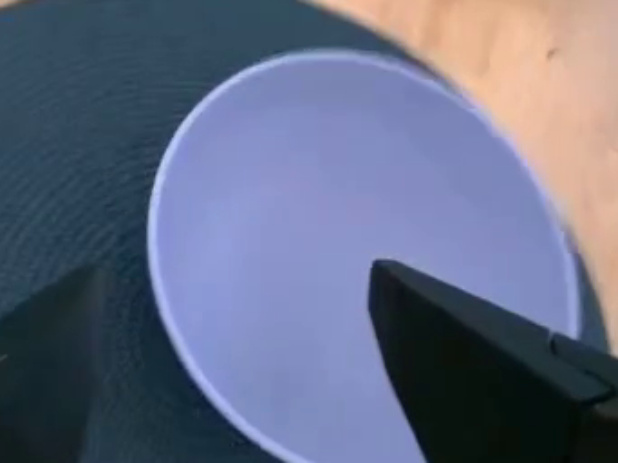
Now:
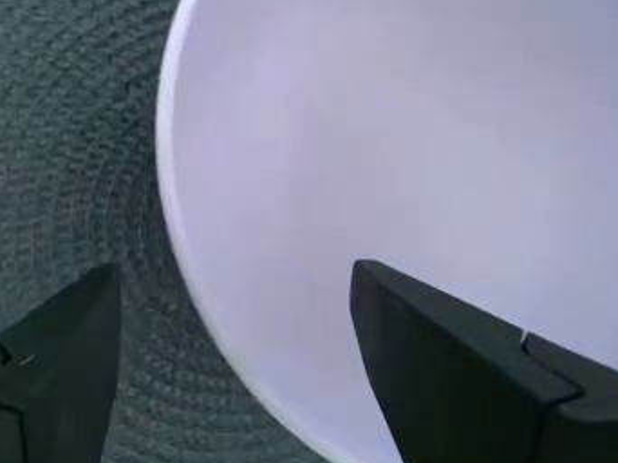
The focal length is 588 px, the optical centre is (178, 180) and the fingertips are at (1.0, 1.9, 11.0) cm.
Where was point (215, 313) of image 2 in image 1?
[209, 380]
